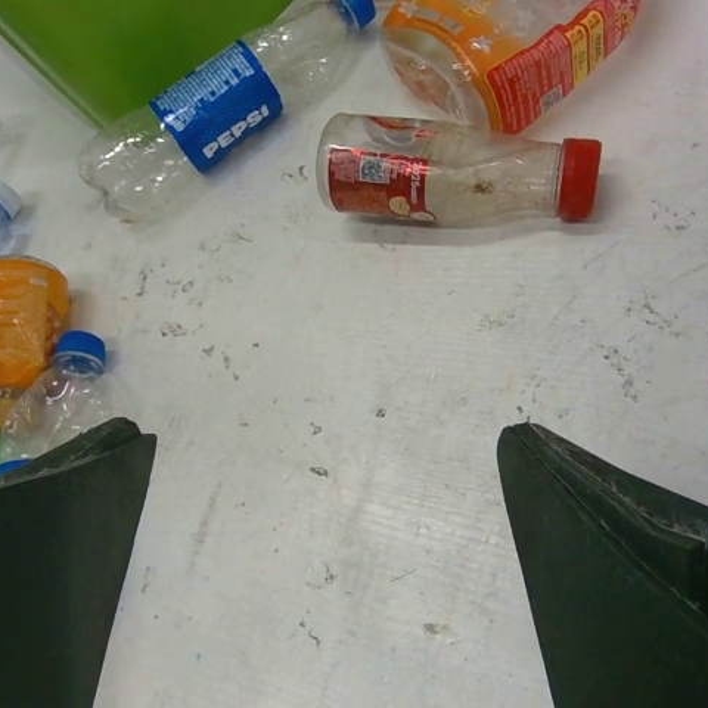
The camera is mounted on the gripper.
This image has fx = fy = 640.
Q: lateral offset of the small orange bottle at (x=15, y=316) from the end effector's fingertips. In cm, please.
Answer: 20.1 centimetres to the left, more or less.
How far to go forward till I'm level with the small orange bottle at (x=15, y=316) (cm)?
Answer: Roughly 19.9 centimetres.
